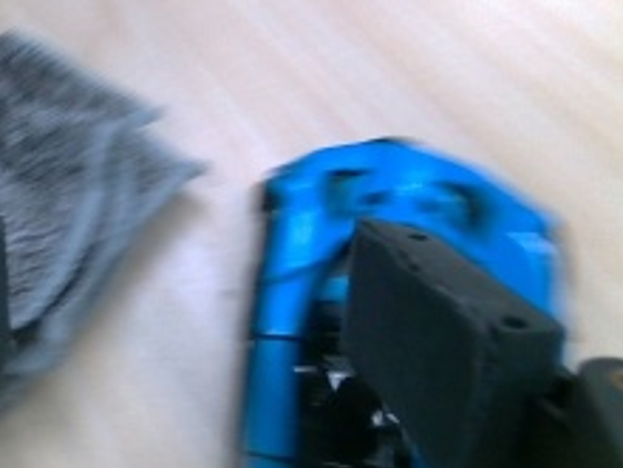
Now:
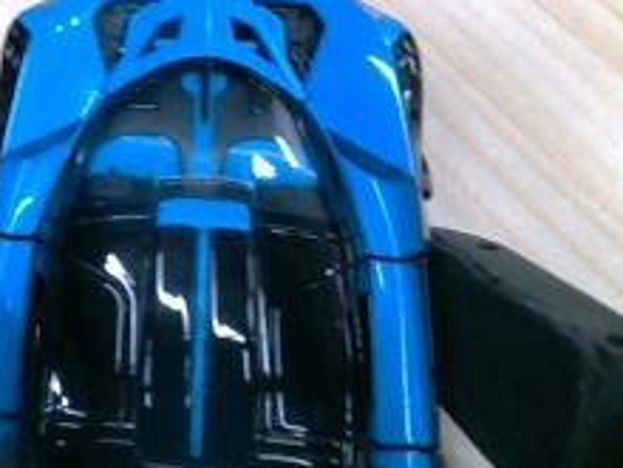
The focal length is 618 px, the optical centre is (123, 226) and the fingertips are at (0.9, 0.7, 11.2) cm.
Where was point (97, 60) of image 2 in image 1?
[323, 215]
